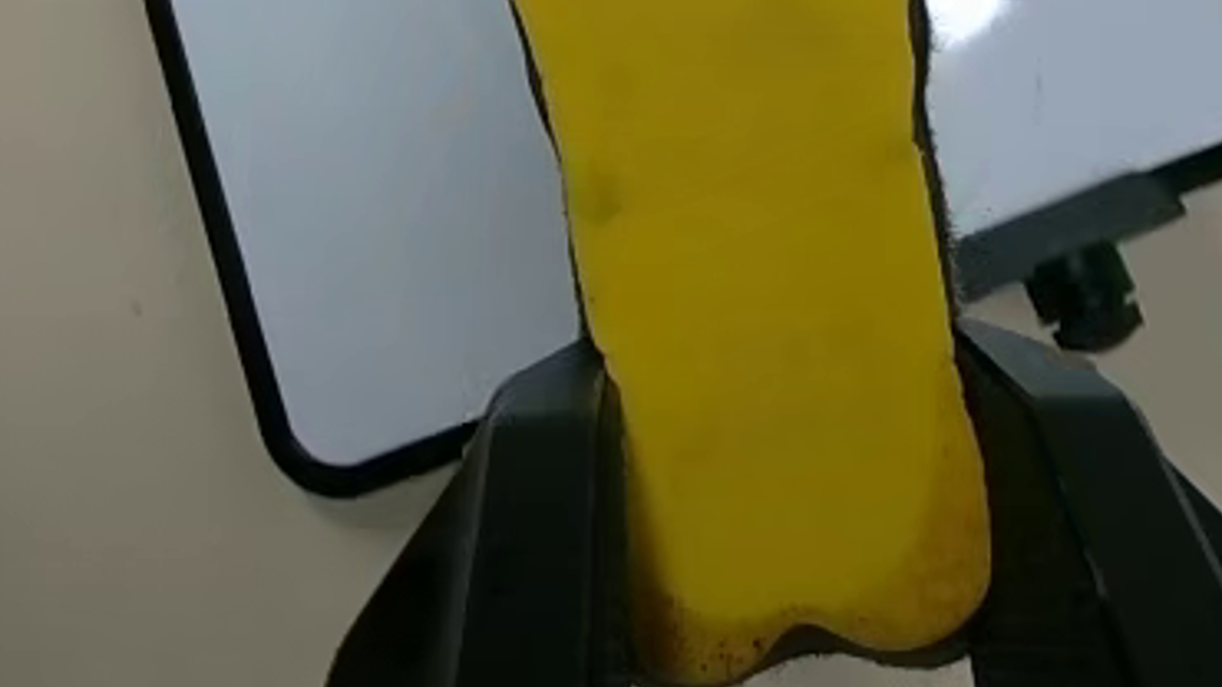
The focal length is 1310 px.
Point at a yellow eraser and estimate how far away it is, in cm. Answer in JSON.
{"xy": [715, 14], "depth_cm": 9.9}
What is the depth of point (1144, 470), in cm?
7.4
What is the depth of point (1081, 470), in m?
0.074
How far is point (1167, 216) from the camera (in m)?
0.183
